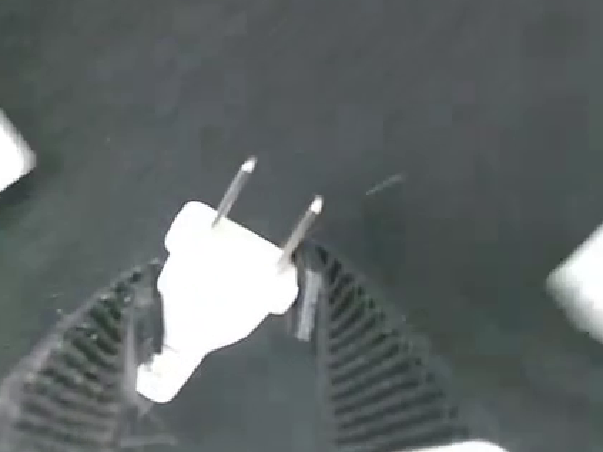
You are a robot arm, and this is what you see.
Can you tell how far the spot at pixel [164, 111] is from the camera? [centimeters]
18.5 centimeters
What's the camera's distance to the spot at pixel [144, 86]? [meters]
0.182 meters
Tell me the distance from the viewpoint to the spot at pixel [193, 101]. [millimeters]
187 millimeters
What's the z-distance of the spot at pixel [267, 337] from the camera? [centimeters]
20.9 centimeters
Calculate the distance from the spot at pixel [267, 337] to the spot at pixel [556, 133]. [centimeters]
11.6 centimeters
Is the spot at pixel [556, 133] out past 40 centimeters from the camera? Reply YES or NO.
NO
